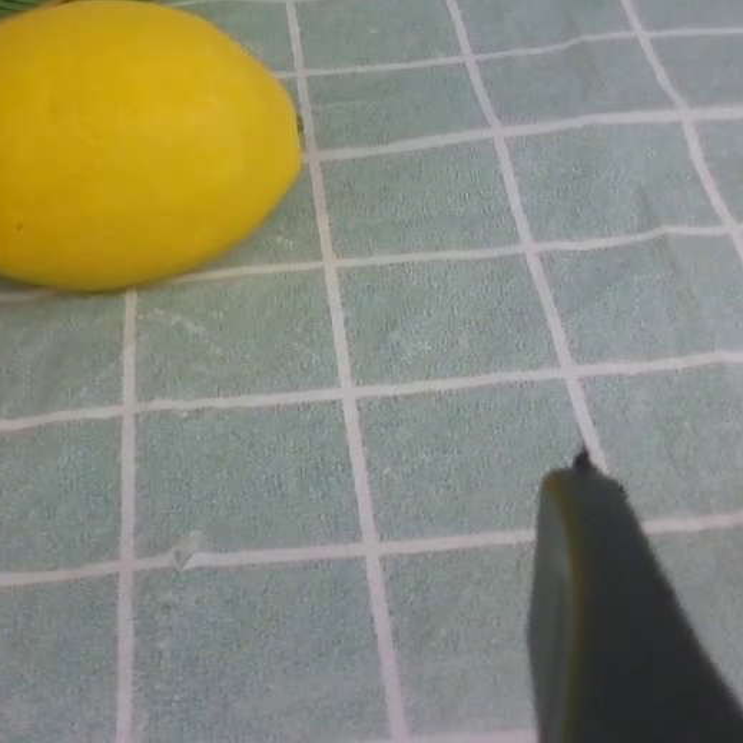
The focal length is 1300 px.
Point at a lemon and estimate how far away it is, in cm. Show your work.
Location: (108, 141)
Opposite edges: (16, 18), (190, 271)
Apparent span = √((190 − 16)² + (271 − 18)²) = 307 px
Real span ≈ 6.9 cm
Depth = focal length × real span ÷ apparent span = 1300 × 6.9 ÷ 307 = 29.2 cm
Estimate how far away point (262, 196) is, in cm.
29.7
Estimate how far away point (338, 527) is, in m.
0.257
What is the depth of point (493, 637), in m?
0.237
